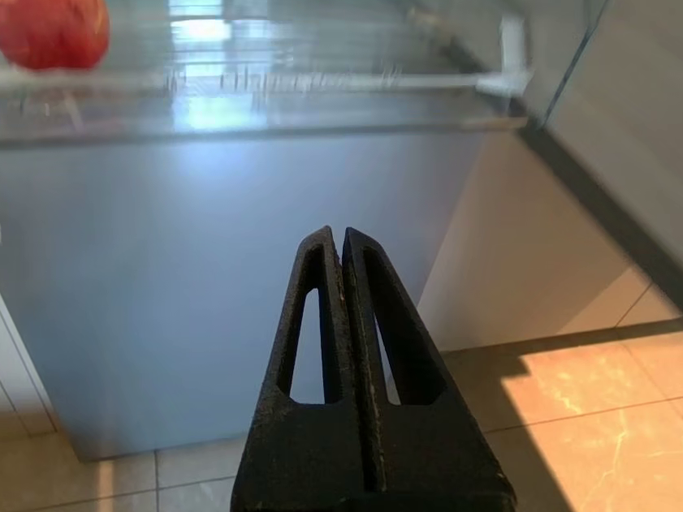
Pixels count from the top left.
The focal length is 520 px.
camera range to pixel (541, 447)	115 centimeters.
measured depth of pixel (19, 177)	52 centimeters.
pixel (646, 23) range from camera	35 centimeters.
